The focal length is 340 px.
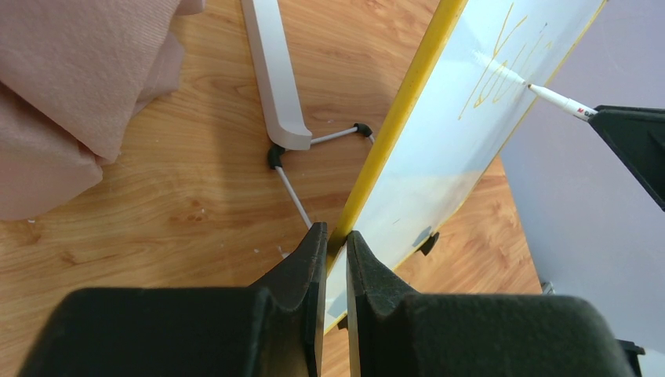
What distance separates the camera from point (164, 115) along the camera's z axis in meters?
0.239

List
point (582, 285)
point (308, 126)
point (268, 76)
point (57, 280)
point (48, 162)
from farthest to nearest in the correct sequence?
point (582, 285) → point (308, 126) → point (268, 76) → point (57, 280) → point (48, 162)

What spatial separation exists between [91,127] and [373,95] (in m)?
0.403

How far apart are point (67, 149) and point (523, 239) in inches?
30.86

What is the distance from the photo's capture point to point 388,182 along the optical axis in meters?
0.137

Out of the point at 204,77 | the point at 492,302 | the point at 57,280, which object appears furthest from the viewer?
the point at 204,77

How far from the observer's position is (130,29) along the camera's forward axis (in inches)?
1.86

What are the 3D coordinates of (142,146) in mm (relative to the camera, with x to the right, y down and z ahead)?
(-130, -30, 223)

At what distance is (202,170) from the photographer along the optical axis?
0.816 ft

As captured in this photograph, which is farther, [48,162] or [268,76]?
[268,76]

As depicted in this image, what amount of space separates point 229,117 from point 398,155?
0.193 metres

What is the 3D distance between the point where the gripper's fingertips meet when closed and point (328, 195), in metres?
0.186

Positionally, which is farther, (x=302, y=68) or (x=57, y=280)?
(x=302, y=68)

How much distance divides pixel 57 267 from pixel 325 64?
1.015ft

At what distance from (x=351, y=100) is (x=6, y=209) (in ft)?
1.085

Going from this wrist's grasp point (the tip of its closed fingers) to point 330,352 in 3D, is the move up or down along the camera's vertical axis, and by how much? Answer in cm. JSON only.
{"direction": "down", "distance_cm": 11.8}

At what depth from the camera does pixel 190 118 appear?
25.2cm

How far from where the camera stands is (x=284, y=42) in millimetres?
319

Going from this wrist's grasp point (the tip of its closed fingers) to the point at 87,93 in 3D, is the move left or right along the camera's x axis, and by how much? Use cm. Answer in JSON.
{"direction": "left", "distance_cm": 3.9}

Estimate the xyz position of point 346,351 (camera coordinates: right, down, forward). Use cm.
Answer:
(0.7, 14.1, 29.8)

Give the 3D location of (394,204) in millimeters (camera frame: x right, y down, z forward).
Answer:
(27, 6, 166)

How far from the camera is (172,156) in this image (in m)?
0.236

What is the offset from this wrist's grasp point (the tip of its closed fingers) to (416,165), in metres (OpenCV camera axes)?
(0.036, -0.031, 0.004)

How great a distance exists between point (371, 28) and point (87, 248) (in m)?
0.440

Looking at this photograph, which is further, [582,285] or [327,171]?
[582,285]

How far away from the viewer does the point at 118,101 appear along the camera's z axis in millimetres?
61

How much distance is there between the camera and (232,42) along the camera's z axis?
0.299 metres
